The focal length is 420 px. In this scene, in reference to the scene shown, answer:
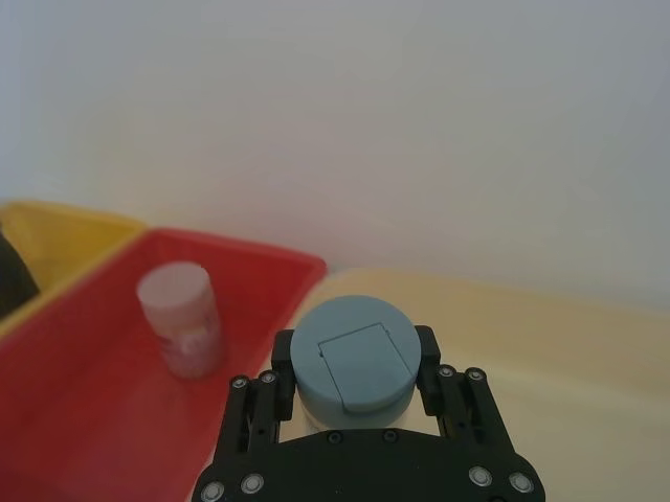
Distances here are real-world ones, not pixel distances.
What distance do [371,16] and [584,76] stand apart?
0.16 metres

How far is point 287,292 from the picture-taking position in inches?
14.37

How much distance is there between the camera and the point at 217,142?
15.83 inches

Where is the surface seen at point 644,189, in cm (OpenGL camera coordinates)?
(23.2, 4.5, -30.6)

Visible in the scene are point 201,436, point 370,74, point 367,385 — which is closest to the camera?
point 367,385

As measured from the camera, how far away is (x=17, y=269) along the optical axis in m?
0.36

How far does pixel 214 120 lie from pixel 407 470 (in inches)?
14.38

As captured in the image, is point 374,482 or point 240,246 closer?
point 374,482

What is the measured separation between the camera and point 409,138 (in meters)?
0.34

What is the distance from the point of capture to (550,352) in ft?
1.04

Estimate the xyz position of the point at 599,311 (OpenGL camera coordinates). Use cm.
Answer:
(18.8, -4.3, -29.1)

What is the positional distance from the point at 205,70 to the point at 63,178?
0.26 meters

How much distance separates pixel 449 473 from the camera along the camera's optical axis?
3.87 inches

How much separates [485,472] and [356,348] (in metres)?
0.06

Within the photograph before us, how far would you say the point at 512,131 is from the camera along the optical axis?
0.31 meters

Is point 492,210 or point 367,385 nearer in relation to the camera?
point 367,385

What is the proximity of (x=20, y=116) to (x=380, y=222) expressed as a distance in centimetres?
43.0

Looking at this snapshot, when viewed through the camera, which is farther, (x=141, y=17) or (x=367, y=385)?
(x=141, y=17)

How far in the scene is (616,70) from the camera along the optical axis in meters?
0.27

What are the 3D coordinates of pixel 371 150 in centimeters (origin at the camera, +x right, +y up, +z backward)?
(3.1, 8.7, -35.8)

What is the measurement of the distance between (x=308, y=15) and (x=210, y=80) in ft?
0.36

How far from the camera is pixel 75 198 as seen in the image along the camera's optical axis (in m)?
0.51

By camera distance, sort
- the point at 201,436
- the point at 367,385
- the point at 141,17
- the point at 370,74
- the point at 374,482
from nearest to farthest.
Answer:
the point at 374,482 < the point at 367,385 < the point at 201,436 < the point at 370,74 < the point at 141,17
